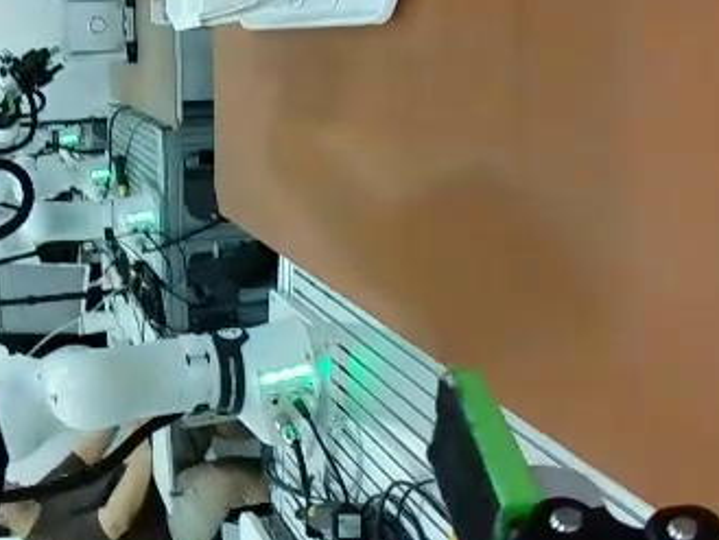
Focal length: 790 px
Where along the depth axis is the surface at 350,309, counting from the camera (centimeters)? 104.7 centimeters
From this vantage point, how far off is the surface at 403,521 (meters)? 0.962 meters
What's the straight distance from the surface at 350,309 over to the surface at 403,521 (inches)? 11.2 inches
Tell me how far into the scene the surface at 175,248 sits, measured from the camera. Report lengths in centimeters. 218.4 centimeters
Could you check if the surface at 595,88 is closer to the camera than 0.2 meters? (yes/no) no
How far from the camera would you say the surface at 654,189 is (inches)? 17.8 inches
